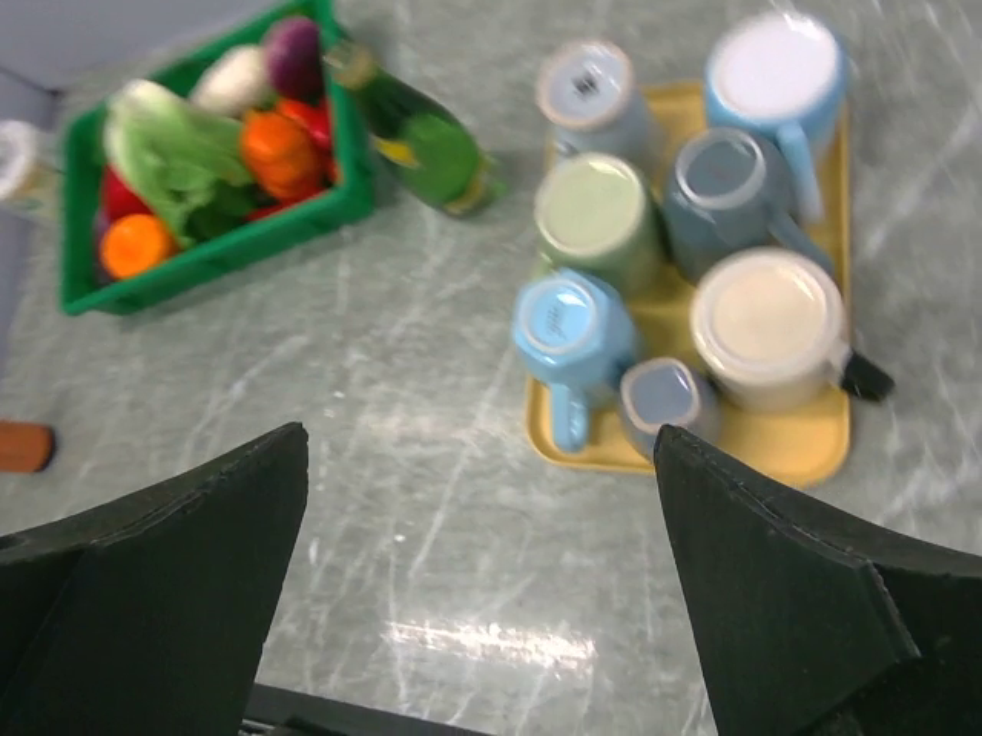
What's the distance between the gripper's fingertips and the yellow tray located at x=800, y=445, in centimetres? 32.8 cm.
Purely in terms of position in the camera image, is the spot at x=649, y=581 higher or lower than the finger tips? Lower.
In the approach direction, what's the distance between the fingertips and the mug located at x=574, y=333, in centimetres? 16.5 cm.
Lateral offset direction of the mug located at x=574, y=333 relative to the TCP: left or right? Right.
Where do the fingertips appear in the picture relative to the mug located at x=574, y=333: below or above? Below.
